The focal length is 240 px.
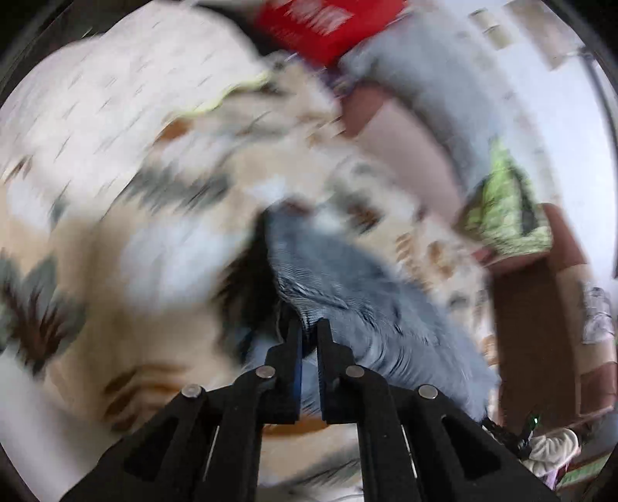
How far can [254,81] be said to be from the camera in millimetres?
314

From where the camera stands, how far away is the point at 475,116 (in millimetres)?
475

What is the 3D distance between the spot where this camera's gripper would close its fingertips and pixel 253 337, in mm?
74

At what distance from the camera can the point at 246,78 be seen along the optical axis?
29.8cm

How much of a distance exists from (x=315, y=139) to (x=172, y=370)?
1.495 ft

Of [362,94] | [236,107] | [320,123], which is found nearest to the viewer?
[236,107]

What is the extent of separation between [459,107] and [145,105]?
0.721 m

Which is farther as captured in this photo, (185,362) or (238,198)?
(238,198)

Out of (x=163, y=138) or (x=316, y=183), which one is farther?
(x=316, y=183)

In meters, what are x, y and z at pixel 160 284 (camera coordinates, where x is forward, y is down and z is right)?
(0.163, 0.015, -0.118)

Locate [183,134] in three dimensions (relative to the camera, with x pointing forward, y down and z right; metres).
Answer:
(0.237, -0.166, -0.158)

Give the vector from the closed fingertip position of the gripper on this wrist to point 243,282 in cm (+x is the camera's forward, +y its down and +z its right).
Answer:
(7.6, -2.0, -5.7)

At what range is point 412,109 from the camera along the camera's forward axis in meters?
0.508

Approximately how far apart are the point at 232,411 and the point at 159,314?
13.7 cm

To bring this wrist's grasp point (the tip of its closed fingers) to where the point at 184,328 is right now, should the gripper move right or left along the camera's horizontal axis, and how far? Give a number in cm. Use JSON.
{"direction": "left", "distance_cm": 9.7}

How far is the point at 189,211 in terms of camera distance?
0.197m

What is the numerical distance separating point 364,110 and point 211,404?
68.7 centimetres

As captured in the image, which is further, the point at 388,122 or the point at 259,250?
the point at 388,122

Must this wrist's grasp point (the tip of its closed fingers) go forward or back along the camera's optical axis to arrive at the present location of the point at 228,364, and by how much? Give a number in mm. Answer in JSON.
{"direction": "forward", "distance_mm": 45}

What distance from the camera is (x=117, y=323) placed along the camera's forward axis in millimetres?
133

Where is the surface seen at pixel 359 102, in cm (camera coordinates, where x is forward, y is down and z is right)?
(52.5, -44.3, 14.1)

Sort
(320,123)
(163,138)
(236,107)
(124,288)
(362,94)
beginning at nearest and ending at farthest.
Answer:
(124,288) → (163,138) → (236,107) → (320,123) → (362,94)

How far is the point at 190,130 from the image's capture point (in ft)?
0.806

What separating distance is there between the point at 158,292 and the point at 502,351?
1049mm

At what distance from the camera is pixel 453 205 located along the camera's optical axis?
65.8 cm

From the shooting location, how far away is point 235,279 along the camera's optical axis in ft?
0.672

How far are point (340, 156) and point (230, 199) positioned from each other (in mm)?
319
